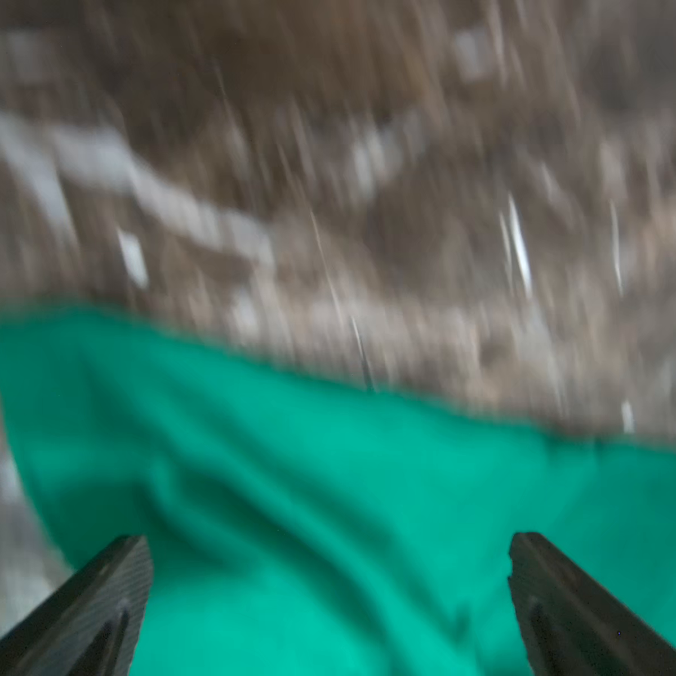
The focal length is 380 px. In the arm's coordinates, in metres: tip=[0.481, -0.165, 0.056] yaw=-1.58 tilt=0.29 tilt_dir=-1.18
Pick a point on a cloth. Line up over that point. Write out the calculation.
Cloth: pixel (328, 508)
Where the gripper would land: (296, 454)
Error right in the picture ≈ 0.011 m
Error up in the picture ≈ -0.025 m
Picture right, in the arm's axes = (cos(yaw), sin(yaw)) = (cos(-1.58), sin(-1.58)) = (-0.009, -1.000)
Picture up, in the arm's axes = (-sin(yaw), cos(yaw)) = (1.000, -0.009)
Move = error right * picture right + error up * picture up = 0.011 * (-0.009, -1.000) + (-0.025) * (1.000, -0.009) = (-0.025, -0.011) m
Goal = tip + move = (0.481, -0.165) + (-0.025, -0.011) = (0.456, -0.176) m
Length of the move = sqrt((-0.025)^2 + (-0.011)^2) = 0.027 m
Lined up before the move (within 0.02 m)? 0.027 >= 0.02, so no
